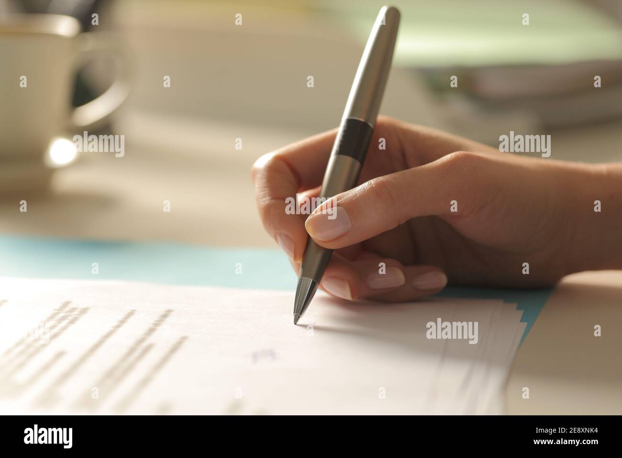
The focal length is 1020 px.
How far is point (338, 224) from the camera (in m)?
0.372
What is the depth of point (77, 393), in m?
0.315
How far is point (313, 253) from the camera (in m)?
0.386
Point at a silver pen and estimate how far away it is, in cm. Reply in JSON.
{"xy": [350, 141], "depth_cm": 39.7}
